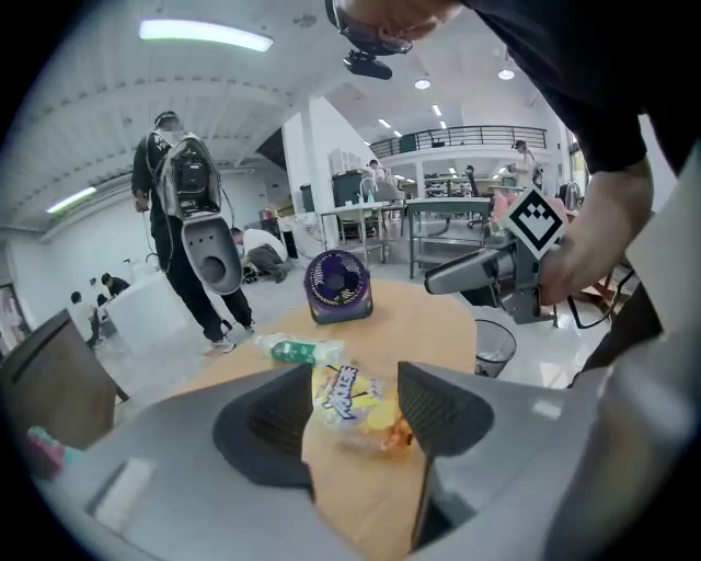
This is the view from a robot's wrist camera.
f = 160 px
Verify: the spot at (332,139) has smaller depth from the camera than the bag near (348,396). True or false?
false
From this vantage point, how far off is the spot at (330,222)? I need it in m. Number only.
2.506
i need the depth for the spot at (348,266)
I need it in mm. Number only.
402
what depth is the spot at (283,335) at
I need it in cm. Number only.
32.2
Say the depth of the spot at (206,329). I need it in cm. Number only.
95.1
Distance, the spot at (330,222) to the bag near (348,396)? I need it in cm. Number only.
259.2
